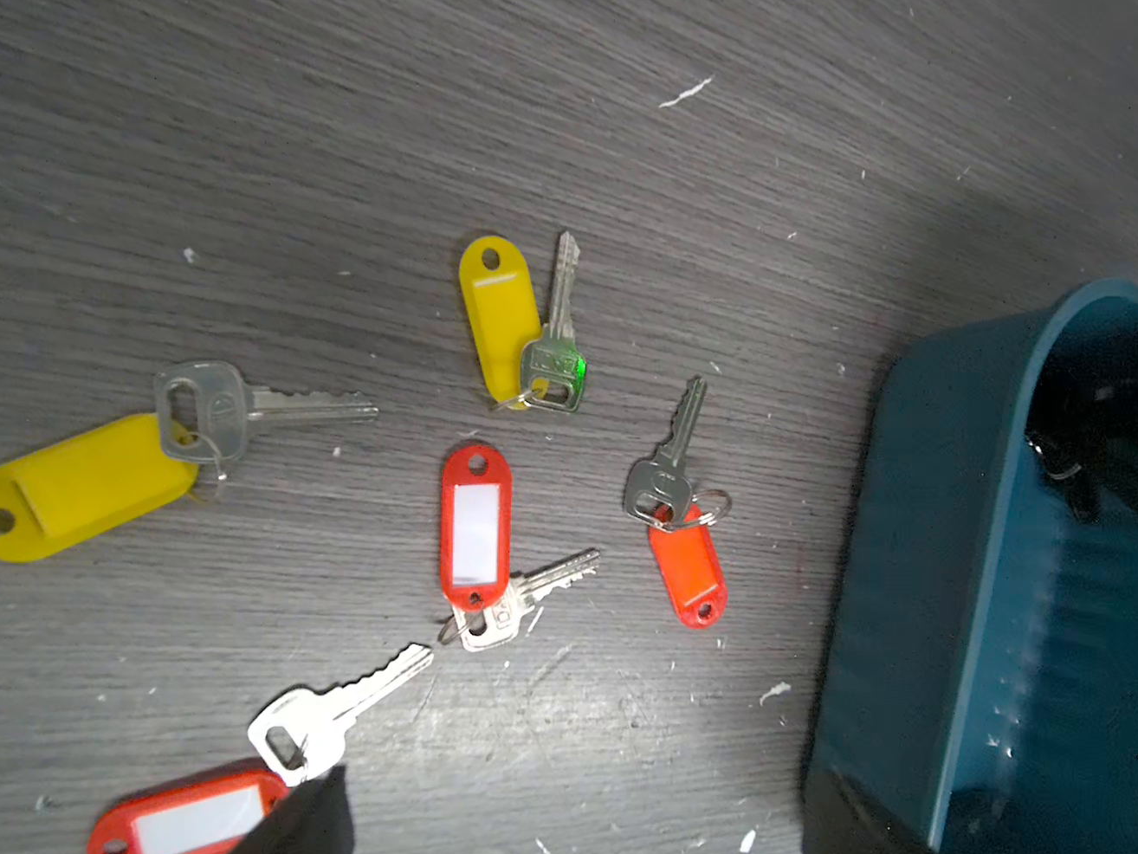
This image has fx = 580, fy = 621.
Suppose an object were set at the exact midpoint of the yellow-tagged key at x=52, y=498 and the red-tagged key at x=474, y=473. Would it show up left of the yellow-tagged key at x=52, y=498 in the image?

No

Were the yellow-tagged key at x=52, y=498 swapped with the red-tagged key at x=474, y=473, would the yellow-tagged key at x=52, y=498 move toward the right side of the frame?

Yes

